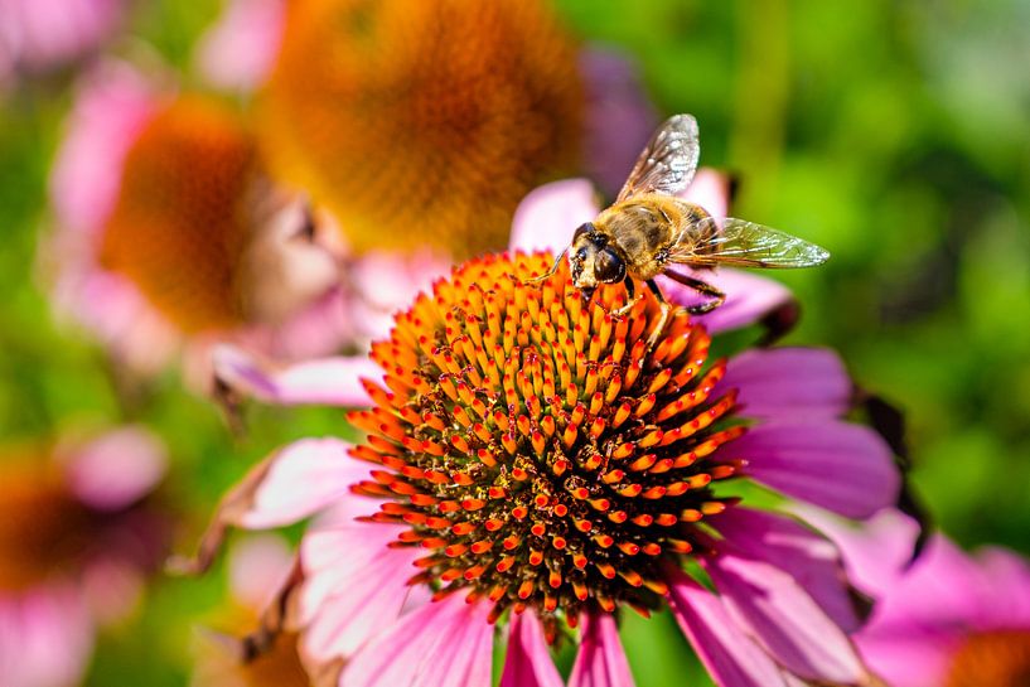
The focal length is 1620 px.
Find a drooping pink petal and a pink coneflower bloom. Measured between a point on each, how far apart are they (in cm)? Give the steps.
Drooping pink petal: pixel (280, 493), depth: about 13.0 cm
Pink coneflower bloom: pixel (571, 494), depth: about 11.9 cm
Offset in the image plane: about 2.3 cm
Depth offset = 13.0 - 11.9 = 1.1 cm
Straight-line distance = sqrt(offset in the image plane^2 + depth offset^2) = sqrt(2.3^2 + 1.1^2) = 2.5 cm
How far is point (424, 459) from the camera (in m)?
0.124
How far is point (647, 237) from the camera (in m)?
0.129
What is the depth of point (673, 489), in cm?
11.9
